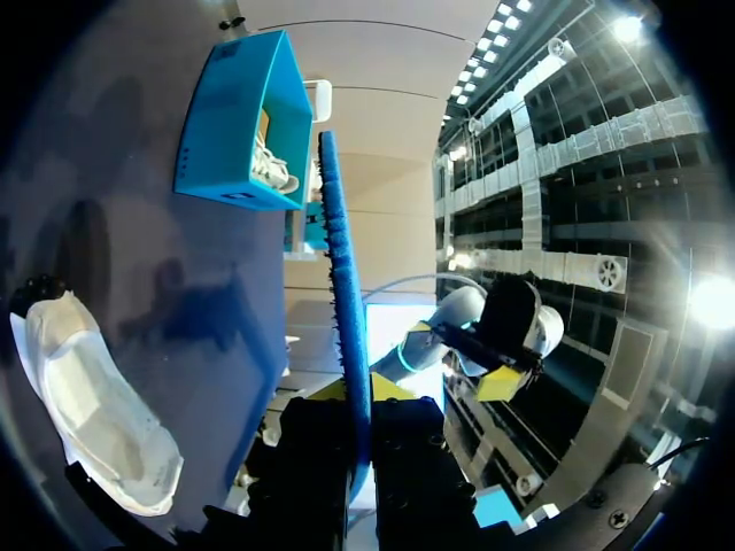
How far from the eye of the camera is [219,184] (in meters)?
0.271

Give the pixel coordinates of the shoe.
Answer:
[93,402]

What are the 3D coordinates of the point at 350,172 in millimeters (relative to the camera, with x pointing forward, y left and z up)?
(2371, 150, 1141)

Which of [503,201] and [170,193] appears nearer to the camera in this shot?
[170,193]

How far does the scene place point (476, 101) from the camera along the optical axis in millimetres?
4681

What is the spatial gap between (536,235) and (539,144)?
1913mm

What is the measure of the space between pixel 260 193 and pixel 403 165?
2.422 metres

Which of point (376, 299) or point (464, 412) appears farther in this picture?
point (464, 412)

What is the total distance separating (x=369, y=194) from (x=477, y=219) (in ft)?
14.912

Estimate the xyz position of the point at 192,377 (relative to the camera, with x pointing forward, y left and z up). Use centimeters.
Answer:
(32.9, 30.8, -17.1)

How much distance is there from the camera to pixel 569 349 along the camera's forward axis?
117.30 inches

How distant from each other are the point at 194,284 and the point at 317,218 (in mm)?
1340

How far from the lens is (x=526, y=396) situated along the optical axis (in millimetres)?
3723

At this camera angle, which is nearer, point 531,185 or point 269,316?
point 269,316

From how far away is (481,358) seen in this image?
245 mm

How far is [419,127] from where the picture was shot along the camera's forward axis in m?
2.122

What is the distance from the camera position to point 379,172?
2397 mm

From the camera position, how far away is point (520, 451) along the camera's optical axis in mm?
3333

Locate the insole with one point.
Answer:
[342, 288]
